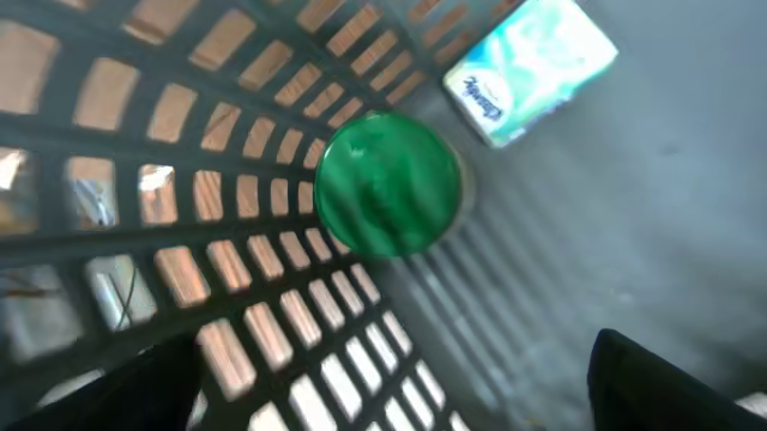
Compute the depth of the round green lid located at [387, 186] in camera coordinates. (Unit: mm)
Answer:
172mm.
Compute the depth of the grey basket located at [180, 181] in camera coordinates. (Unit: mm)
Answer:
155mm.
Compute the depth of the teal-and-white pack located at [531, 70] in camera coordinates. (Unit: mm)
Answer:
204mm.
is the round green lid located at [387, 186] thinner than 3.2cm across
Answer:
No.
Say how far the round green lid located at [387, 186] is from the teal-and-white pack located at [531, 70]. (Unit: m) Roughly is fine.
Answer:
0.10m.
